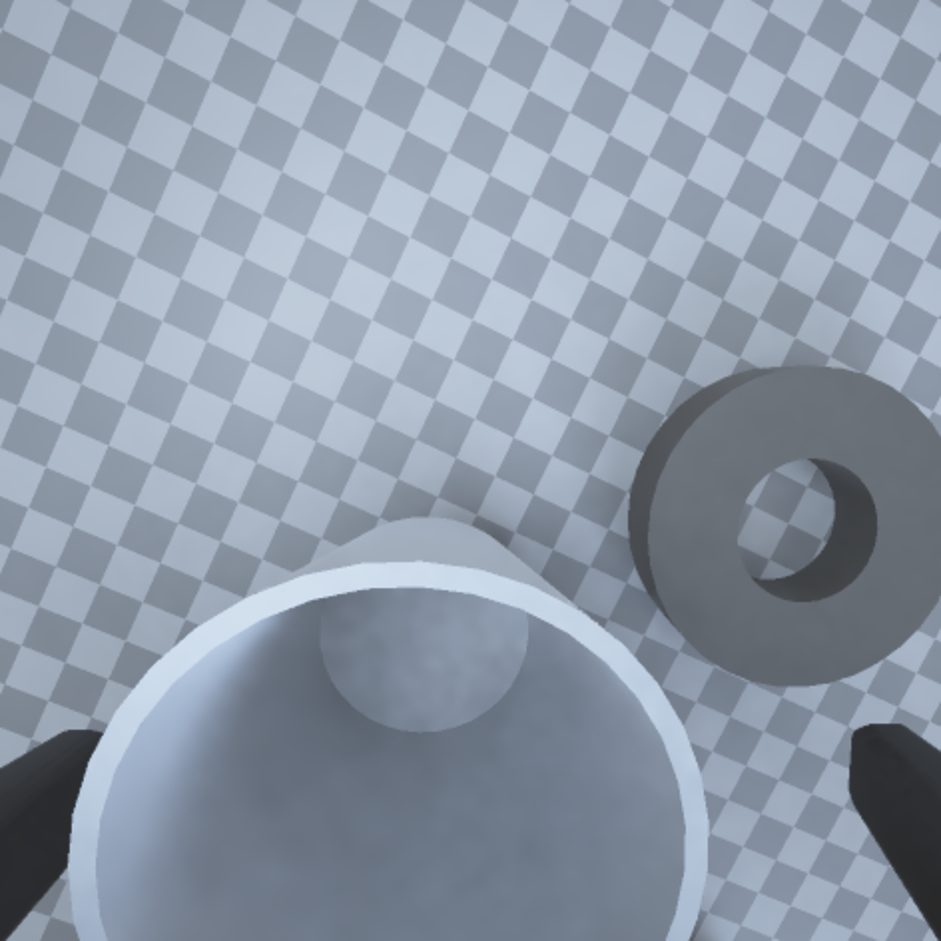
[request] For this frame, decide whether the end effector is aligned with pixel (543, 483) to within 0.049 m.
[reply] Yes
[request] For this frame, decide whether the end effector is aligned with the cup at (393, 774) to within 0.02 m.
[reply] No
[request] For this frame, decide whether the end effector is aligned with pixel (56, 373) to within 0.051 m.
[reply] No
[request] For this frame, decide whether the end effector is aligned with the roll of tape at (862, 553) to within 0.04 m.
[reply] No
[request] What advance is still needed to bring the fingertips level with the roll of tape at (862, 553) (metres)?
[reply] 0.065 m
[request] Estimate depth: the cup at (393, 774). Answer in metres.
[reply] 0.163 m
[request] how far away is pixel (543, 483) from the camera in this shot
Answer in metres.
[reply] 0.178 m
